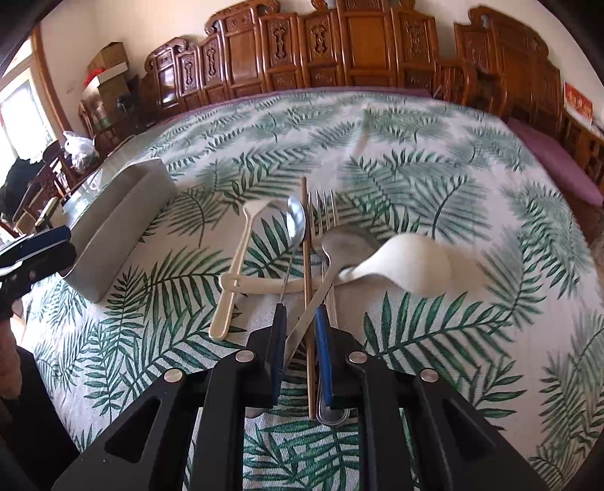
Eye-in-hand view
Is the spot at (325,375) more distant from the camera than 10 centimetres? No
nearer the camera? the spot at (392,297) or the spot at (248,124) The spot at (392,297)
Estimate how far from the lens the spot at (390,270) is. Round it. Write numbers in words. Fourteen centimetres
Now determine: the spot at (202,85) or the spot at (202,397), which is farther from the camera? The spot at (202,85)
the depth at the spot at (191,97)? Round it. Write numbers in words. One hundred twenty-two centimetres
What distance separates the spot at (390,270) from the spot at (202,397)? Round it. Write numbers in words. Thirteen centimetres
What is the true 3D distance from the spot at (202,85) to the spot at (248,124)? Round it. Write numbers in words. One hundred twenty-five centimetres
